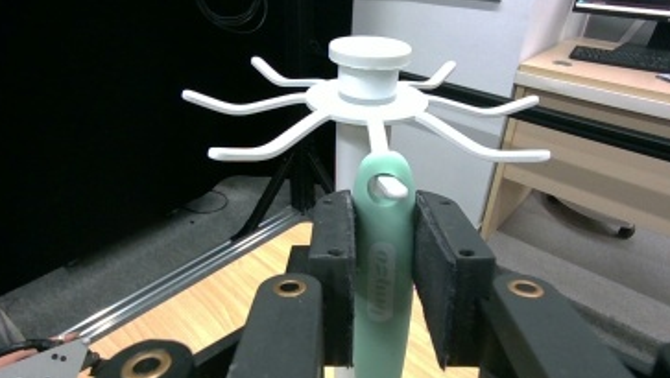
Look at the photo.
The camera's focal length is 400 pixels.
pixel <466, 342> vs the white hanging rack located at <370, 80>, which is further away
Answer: The white hanging rack located at <370, 80>.
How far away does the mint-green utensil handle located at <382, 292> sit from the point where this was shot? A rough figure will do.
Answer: Approx. 12 cm.
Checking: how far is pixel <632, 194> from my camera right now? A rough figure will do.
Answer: Approx. 121 cm.
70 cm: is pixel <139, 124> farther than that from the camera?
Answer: Yep.
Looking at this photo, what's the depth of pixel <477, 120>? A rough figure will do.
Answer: Approx. 142 cm.
